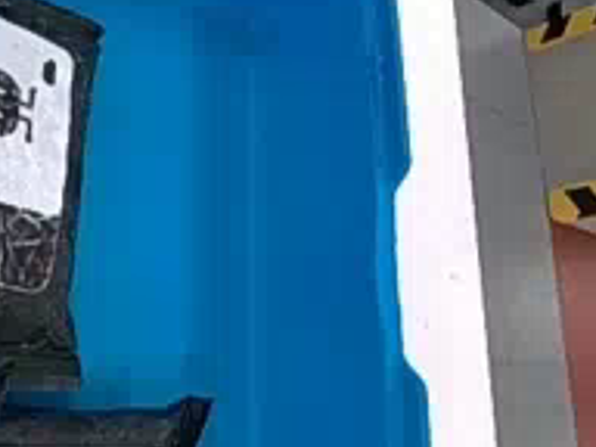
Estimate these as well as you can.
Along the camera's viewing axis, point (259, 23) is 12.9 inches out.
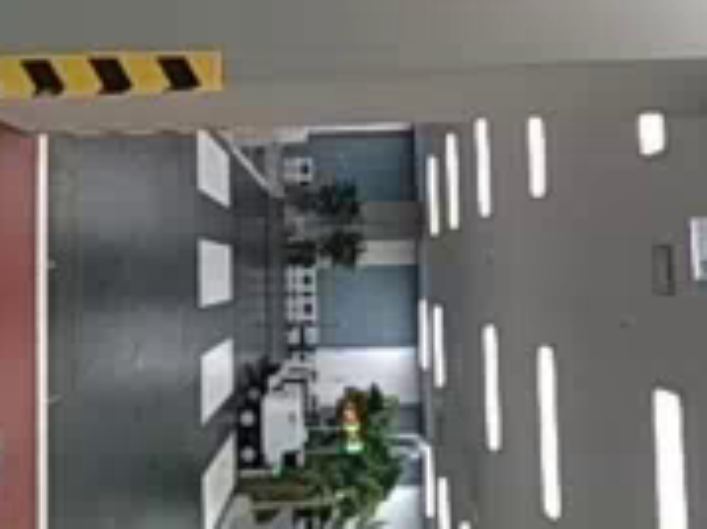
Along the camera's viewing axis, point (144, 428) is 194.0 inches out.
